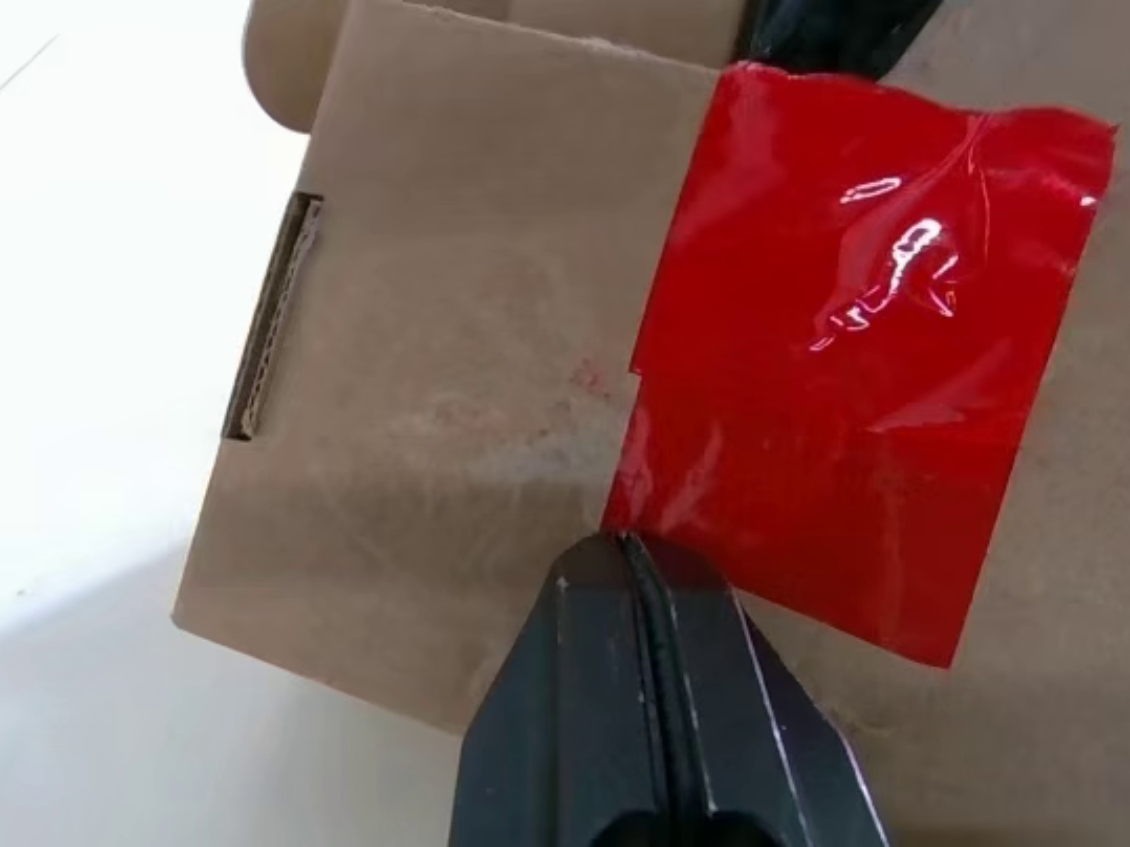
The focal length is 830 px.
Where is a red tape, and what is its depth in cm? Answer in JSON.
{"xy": [875, 246], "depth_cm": 9.0}
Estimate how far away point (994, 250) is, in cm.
8.7
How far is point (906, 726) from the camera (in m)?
0.090
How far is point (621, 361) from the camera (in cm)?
10.0
